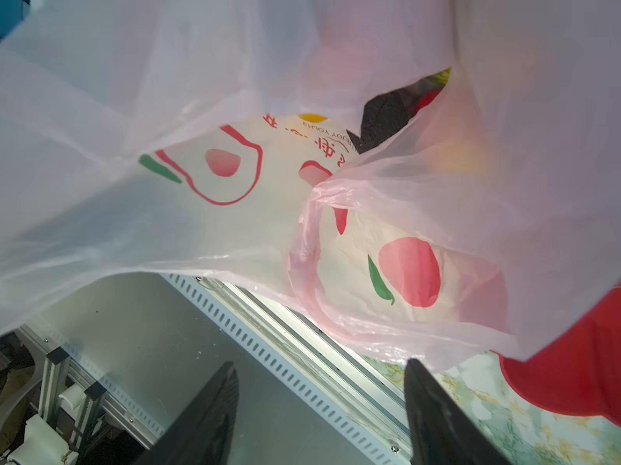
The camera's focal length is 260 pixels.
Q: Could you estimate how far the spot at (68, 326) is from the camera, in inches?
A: 20.4 inches.
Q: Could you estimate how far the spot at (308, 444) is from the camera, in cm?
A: 40.3 centimetres.
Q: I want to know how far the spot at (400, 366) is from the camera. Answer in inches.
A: 12.4 inches.
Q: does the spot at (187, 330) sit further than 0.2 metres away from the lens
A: Yes.
